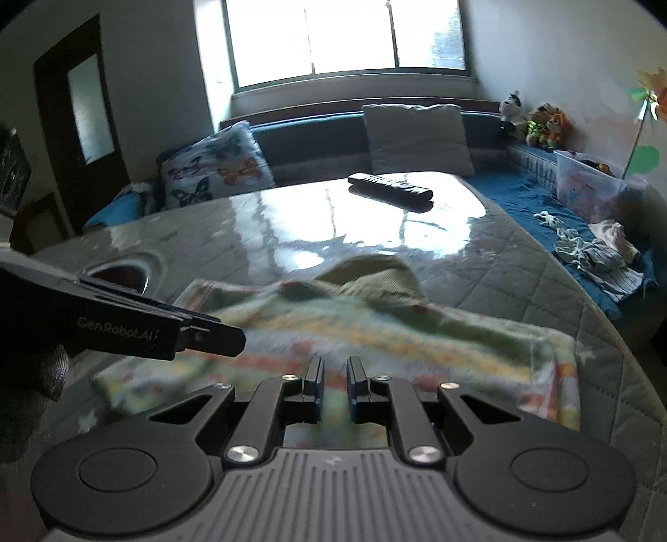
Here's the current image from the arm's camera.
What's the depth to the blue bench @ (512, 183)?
~138.6 centimeters
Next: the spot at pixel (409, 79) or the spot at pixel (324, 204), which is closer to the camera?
the spot at pixel (324, 204)
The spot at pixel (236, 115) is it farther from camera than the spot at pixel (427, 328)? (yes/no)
yes
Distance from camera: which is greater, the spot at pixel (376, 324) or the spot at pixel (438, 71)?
the spot at pixel (438, 71)
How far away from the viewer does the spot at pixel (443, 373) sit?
~17.0 centimeters
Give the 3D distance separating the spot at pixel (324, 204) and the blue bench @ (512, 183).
~139.8 centimeters
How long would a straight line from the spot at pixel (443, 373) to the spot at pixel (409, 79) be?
~270.3 centimeters
